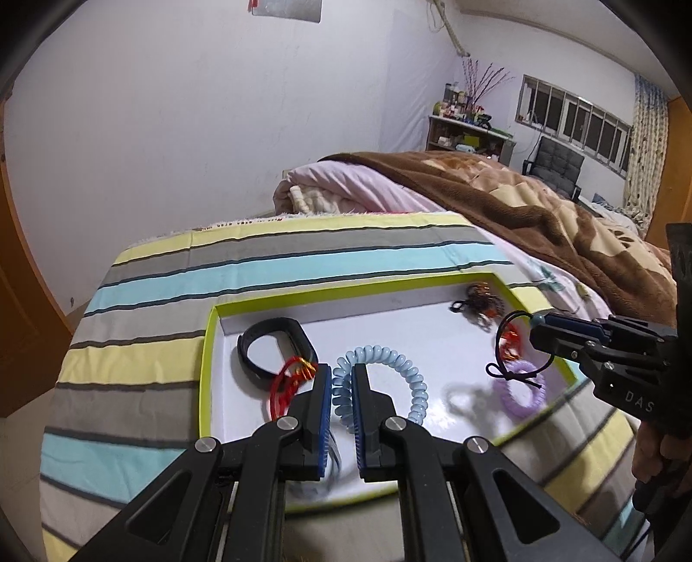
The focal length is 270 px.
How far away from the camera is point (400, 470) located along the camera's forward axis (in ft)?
0.22

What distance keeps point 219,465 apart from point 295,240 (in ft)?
0.98

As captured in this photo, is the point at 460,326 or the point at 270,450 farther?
the point at 460,326

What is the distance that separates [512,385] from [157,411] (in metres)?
0.29

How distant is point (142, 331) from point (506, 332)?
0.35m

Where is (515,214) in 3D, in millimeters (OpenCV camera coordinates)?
(444, -226, 556)

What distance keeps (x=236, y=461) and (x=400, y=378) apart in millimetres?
151

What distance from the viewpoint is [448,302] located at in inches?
10.33

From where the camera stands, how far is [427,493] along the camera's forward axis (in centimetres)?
5.0

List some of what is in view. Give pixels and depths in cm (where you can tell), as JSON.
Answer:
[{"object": "brown blanket", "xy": [541, 203], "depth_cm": 60.0}, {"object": "light blue spiral hair tie", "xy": [389, 381]}, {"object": "red string bracelet", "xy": [290, 381]}, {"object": "black band", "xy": [277, 346]}, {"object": "teal bead", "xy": [538, 319], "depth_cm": 15.5}, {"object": "striped cushion", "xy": [260, 255], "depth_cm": 30.3}]

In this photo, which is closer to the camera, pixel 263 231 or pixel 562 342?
pixel 562 342

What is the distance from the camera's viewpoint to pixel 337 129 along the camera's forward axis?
1.33 m

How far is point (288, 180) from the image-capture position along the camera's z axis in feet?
2.11

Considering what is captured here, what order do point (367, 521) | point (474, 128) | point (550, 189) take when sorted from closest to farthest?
point (367, 521) < point (550, 189) < point (474, 128)

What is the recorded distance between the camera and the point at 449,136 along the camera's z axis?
199.0 centimetres

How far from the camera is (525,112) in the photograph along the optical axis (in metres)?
1.53

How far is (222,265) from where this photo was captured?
11.30 inches

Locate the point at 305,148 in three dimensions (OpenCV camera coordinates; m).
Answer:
(-0.203, -0.838, 1.272)
